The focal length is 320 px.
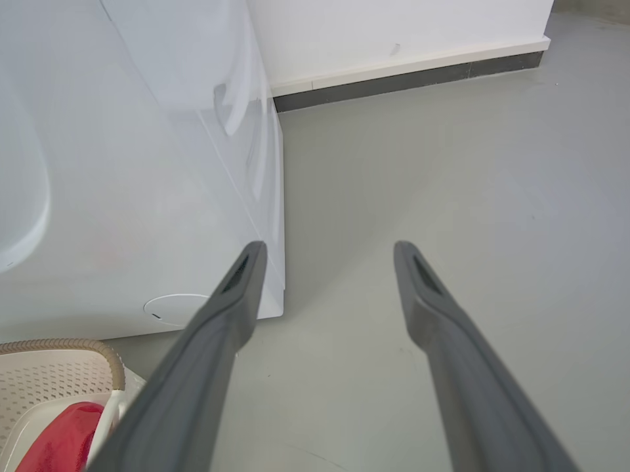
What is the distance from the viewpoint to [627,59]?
2.458ft

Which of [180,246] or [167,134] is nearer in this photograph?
[167,134]

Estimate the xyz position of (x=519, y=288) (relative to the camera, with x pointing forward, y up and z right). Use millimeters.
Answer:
(468, -78, 303)

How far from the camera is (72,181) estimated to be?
0.245m

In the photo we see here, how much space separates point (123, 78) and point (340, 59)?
26.95 inches

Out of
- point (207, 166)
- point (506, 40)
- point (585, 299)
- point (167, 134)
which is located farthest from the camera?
point (506, 40)

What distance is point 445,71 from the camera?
2.576 ft

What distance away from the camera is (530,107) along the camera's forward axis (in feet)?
2.302

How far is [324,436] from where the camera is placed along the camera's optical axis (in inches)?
15.87

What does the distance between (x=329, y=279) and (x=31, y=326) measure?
0.424 metres

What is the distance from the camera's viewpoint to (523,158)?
617 millimetres

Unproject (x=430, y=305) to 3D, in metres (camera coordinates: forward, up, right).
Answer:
(0.084, -0.018, 0.030)

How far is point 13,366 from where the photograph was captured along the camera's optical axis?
1.325 ft

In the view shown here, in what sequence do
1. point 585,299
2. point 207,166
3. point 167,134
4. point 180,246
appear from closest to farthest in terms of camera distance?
1. point 167,134
2. point 207,166
3. point 180,246
4. point 585,299

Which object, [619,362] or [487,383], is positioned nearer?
[487,383]

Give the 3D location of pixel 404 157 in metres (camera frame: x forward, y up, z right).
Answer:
(0.675, 0.167, 0.188)

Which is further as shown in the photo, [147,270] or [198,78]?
[147,270]

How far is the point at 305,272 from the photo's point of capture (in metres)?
0.551

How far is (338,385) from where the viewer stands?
1.430ft

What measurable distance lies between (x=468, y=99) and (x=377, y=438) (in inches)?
29.13

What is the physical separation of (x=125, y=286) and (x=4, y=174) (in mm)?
160

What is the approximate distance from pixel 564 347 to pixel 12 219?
64.4cm

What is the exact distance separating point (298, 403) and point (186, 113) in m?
0.374
